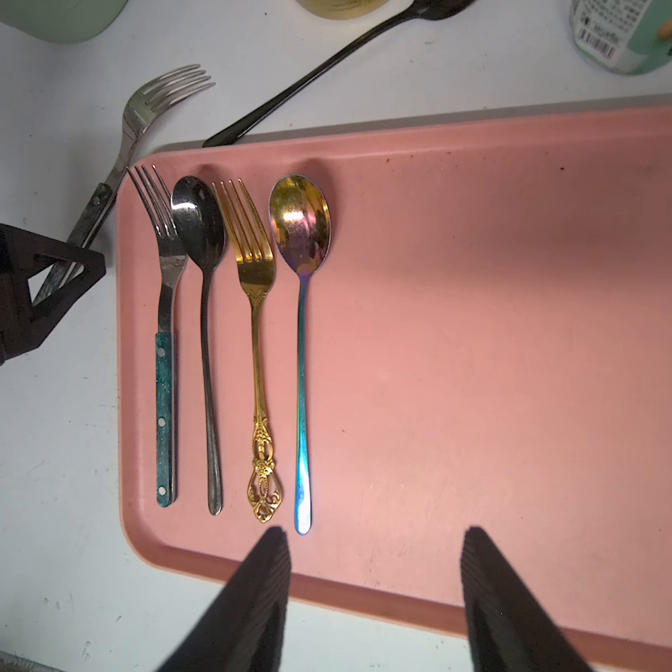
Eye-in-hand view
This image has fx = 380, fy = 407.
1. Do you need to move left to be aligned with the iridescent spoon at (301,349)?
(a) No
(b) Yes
b
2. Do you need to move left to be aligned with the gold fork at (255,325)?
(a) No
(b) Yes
b
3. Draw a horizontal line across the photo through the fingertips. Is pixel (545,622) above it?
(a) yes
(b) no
b
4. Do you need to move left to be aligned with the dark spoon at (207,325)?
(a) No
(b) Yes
b
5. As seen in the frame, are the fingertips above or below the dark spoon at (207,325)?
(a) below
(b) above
a
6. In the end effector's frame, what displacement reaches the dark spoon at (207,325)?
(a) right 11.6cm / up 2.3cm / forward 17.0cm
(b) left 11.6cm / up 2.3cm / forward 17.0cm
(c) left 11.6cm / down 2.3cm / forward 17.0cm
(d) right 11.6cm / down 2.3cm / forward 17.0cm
c
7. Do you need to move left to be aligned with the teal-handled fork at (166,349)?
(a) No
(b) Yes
b
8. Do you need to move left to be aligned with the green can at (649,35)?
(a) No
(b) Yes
a
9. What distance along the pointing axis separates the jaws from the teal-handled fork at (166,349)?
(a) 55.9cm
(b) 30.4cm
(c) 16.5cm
c
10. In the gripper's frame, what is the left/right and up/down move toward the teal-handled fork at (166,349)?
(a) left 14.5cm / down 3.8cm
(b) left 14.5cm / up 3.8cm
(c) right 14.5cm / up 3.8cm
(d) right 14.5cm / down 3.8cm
a
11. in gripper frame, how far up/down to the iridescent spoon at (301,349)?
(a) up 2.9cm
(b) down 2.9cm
b
